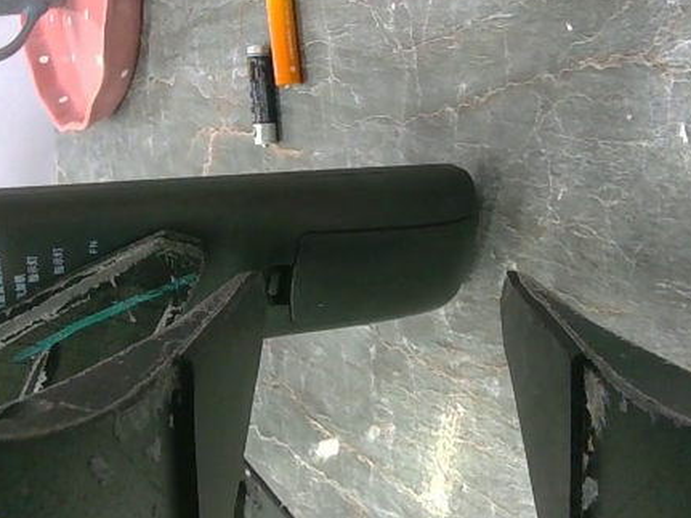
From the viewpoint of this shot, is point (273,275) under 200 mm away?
yes
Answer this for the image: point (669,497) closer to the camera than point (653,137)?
yes
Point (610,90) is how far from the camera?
Roughly 152 mm.
